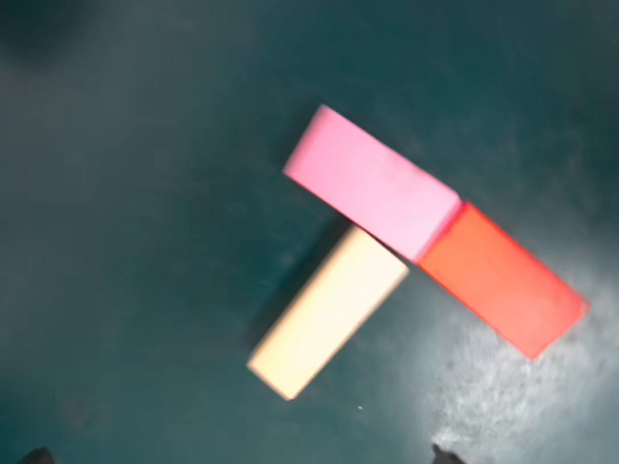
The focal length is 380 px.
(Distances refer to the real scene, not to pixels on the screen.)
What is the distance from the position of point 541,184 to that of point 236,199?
119 mm

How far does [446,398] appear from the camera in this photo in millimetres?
176

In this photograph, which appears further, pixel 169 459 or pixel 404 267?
pixel 169 459

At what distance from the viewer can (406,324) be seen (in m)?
0.173

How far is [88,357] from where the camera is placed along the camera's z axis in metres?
0.179

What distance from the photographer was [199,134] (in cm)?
16.5

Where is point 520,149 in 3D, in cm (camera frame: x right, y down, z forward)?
(7.7, -2.8, 16.3)

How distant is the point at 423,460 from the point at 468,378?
4.2cm

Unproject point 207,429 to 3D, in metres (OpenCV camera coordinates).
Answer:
(-0.052, 0.094, 0.181)

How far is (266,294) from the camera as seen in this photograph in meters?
0.173

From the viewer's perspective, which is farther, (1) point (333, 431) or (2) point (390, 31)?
(1) point (333, 431)

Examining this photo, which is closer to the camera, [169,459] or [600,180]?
[600,180]

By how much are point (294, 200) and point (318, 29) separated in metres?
0.063

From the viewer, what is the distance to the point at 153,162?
0.547 feet

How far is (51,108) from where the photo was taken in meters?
0.165

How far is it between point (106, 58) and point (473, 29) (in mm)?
148

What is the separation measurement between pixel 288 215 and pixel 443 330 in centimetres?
8.0

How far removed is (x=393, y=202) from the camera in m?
0.153

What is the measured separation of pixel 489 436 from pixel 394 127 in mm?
131

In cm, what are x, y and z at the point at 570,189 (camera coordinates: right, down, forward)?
(9.5, -1.4, 16.5)

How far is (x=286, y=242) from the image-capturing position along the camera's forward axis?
170 mm
